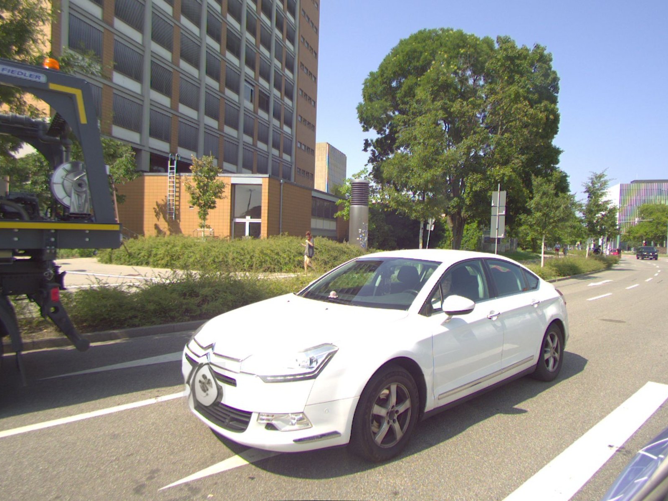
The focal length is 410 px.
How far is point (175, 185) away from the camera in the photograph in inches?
1029

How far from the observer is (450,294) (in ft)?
13.8

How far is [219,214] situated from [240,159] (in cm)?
1947

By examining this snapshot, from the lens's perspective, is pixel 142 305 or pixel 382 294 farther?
pixel 142 305

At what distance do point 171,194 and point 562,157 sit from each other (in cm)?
2872

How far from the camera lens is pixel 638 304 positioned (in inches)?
456

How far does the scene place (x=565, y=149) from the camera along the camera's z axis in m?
32.1

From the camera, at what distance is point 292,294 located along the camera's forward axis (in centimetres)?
400

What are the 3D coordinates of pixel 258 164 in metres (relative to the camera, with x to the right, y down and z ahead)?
(-8.80, -9.62, 47.80)

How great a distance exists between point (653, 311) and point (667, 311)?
0.32 meters

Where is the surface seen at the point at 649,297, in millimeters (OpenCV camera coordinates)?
(9913, 1414, 13441)

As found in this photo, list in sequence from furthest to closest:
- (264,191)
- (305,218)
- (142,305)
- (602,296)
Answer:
(305,218), (264,191), (602,296), (142,305)

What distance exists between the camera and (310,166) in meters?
62.7

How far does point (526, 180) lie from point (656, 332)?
29414mm

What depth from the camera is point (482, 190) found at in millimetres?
34664

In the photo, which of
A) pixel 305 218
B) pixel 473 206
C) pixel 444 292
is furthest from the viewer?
pixel 473 206

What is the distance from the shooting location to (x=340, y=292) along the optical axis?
12.9 ft

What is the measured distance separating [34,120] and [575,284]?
18669 millimetres

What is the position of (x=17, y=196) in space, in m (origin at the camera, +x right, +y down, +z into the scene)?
(-4.12, -0.68, 5.24)

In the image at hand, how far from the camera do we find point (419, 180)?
12820 millimetres

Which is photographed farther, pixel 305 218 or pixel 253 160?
pixel 253 160

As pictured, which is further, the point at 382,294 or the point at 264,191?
the point at 264,191

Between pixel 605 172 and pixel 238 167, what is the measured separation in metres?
32.5
